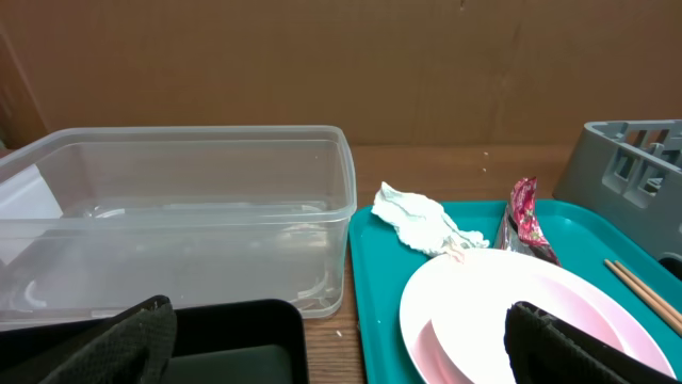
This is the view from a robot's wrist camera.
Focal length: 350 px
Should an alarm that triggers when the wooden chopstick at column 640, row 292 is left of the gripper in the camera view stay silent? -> Yes.
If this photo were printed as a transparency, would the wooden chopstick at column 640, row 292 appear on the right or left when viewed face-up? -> Right.
